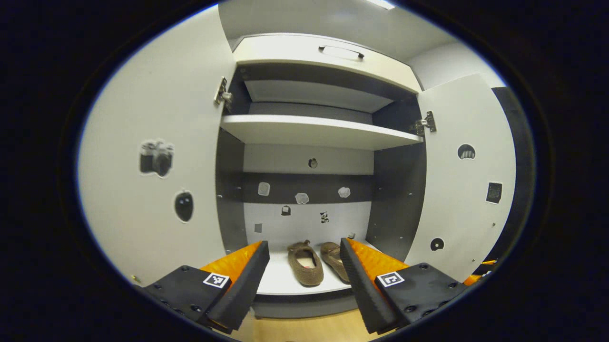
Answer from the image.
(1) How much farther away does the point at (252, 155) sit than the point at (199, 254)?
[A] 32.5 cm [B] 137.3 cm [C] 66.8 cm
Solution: A
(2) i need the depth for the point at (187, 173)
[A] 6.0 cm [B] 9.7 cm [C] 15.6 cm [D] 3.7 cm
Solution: C
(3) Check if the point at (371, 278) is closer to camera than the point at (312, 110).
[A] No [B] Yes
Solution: B
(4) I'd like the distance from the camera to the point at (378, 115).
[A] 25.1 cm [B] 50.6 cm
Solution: B
